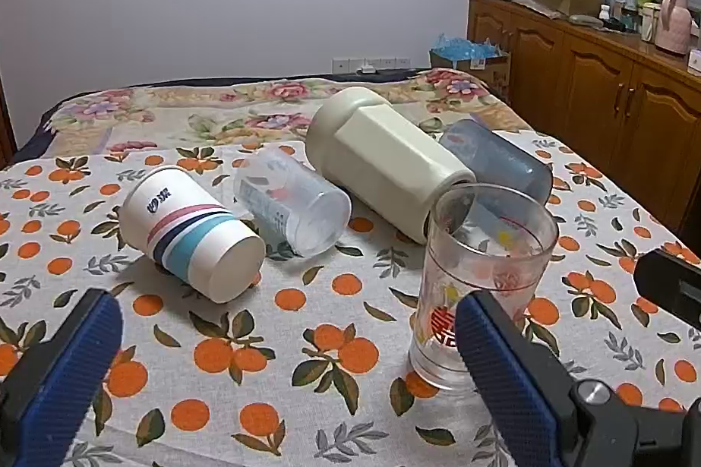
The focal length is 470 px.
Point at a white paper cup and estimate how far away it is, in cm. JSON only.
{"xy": [173, 220], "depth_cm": 29.3}
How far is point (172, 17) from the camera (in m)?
2.098
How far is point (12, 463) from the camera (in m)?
0.056
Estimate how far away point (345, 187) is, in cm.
39.7
